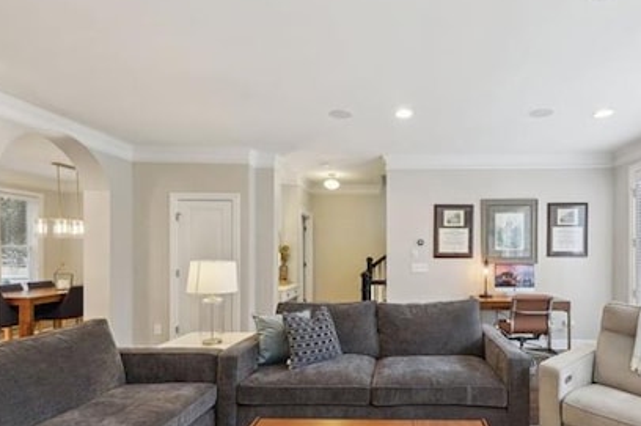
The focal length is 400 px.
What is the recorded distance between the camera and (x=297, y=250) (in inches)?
283

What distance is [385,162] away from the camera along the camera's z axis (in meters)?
5.53

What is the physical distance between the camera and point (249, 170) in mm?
5516

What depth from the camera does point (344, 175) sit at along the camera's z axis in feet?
22.7

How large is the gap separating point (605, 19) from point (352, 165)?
4236mm

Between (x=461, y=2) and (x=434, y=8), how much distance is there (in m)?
0.15

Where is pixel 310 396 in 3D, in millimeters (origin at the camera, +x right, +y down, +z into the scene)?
(-58, 1218, 2554)

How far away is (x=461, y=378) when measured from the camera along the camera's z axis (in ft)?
8.00

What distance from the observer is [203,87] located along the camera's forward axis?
11.7 ft

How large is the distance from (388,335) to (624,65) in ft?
8.62

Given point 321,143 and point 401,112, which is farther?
point 321,143

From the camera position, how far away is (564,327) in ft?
15.5

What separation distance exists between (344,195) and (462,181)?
10.2ft

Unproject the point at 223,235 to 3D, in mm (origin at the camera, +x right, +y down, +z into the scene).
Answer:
(-1201, 325, 5519)

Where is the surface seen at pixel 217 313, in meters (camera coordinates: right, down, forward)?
(-1.30, 1.36, 5.46)

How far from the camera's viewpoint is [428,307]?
126 inches

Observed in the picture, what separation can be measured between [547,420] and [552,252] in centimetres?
338

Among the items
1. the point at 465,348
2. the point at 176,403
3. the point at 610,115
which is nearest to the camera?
the point at 176,403

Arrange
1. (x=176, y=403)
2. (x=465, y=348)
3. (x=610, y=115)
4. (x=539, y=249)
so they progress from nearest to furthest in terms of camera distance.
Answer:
(x=176, y=403), (x=465, y=348), (x=610, y=115), (x=539, y=249)

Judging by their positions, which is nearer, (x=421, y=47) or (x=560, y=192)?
(x=421, y=47)

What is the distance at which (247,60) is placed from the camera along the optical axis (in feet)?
9.93

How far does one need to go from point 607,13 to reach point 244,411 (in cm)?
323

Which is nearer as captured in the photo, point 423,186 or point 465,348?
point 465,348
